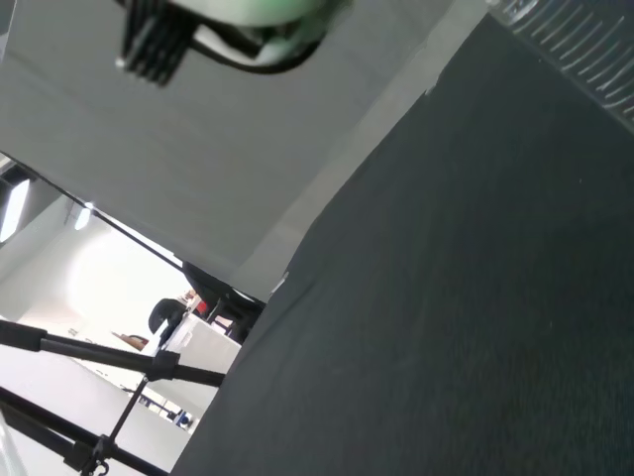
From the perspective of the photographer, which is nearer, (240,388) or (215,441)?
(215,441)

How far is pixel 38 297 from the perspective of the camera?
22.261 ft

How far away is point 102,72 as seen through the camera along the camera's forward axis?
190.6 centimetres

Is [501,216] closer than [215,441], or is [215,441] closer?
[501,216]

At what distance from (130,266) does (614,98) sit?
7.435 m

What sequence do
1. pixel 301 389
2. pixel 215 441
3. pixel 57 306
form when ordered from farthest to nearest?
pixel 57 306, pixel 215 441, pixel 301 389

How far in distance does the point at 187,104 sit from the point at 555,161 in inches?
68.63

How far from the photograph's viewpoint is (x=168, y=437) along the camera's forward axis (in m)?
2.915

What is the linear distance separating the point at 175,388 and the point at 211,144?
62.34 inches

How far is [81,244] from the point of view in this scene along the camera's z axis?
717.2 cm

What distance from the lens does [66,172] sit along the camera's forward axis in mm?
2224

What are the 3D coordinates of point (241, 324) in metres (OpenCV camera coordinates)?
(-0.482, 0.528, 3.722)

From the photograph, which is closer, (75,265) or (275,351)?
(275,351)

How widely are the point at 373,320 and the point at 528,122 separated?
0.145 meters

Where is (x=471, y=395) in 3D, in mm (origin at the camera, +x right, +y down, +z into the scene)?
(53, 55, 213)

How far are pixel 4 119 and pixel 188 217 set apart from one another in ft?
2.372

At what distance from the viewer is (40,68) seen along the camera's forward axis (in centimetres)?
197.4

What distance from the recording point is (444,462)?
7.92 inches

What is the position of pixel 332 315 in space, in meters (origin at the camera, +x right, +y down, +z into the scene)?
(0.010, 0.059, 0.467)

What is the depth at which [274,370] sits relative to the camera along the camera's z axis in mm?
530

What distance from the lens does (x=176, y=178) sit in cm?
210.1

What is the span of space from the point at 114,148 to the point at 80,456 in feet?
4.615

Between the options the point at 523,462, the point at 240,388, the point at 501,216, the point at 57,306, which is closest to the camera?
the point at 523,462
